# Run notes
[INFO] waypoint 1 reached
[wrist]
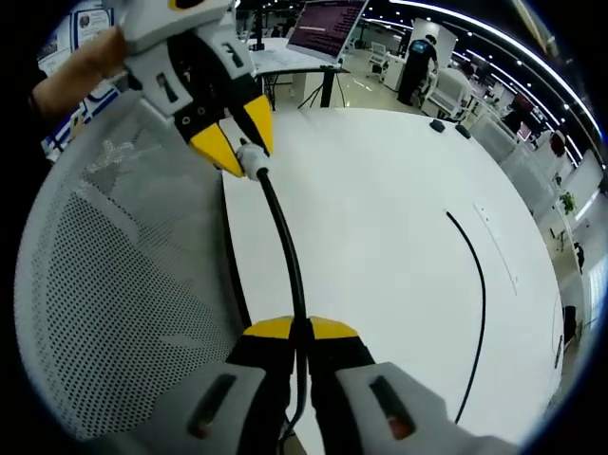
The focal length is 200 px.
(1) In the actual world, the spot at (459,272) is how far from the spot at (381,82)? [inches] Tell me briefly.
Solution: Roughly 167.3 inches.
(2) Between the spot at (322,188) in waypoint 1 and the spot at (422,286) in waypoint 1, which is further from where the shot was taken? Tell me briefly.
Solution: the spot at (322,188) in waypoint 1
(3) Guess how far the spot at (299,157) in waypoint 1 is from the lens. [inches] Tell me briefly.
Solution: Roughly 15.2 inches from the viewpoint.
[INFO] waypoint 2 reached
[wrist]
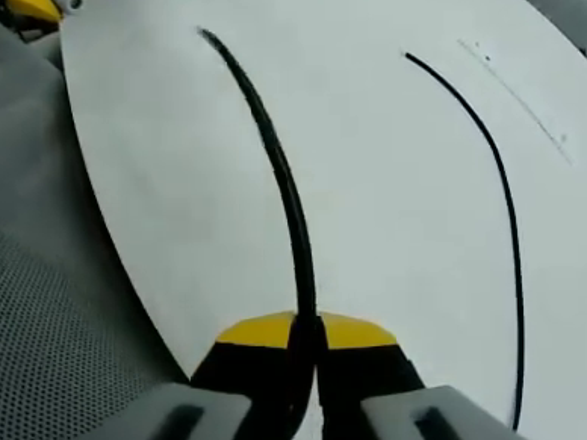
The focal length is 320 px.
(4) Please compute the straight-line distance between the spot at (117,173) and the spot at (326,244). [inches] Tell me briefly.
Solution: Somewhere around 8.1 inches.
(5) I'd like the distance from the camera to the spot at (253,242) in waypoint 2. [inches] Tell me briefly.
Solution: Roughly 10.4 inches from the viewpoint.
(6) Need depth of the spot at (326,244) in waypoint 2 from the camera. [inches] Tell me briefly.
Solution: 10.7 inches or so.
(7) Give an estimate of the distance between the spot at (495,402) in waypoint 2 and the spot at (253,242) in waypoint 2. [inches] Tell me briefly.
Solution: They're about 11.1 inches apart.
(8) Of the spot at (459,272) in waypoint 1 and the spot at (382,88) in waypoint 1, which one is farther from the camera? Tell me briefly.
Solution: The spot at (382,88) in waypoint 1, it's more distant.
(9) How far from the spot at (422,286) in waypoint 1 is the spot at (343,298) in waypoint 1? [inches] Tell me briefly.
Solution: Approximately 5.3 inches.
